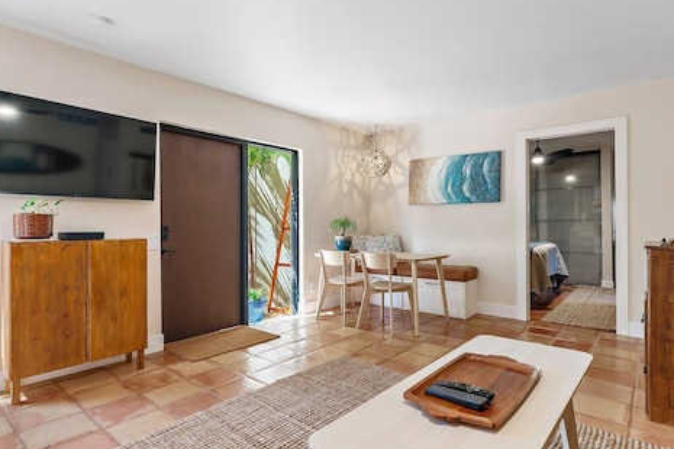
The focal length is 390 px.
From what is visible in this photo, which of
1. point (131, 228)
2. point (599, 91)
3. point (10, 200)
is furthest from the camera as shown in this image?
point (599, 91)

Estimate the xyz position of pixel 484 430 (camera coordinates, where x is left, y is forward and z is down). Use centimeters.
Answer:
(-40, 105, 56)

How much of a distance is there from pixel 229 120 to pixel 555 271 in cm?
507

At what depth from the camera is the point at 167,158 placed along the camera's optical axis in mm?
3486

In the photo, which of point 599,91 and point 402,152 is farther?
point 402,152

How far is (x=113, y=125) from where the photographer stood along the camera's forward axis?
2.96 meters

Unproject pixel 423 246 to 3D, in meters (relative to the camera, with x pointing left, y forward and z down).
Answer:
(-1.13, 5.02, 0.29)

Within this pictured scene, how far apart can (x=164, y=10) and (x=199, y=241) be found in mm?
2065

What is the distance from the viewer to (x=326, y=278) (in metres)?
4.27

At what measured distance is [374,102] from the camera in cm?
408

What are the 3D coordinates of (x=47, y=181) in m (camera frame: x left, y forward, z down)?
(1.95, 2.61, -0.29)

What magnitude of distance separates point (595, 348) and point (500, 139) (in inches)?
91.0

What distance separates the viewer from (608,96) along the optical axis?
12.2ft

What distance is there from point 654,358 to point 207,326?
345 cm

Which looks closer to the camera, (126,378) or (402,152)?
(126,378)

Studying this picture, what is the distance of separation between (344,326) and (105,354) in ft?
6.94

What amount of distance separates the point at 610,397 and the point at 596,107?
2.77 meters

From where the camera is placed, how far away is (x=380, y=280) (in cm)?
452

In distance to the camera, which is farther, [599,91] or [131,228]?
[599,91]

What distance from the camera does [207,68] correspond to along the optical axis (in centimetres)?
320

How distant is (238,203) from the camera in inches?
163

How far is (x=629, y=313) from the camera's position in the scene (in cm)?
358

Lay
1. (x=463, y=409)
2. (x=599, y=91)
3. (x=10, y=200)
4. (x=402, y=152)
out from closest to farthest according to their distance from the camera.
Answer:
(x=463, y=409) → (x=10, y=200) → (x=599, y=91) → (x=402, y=152)
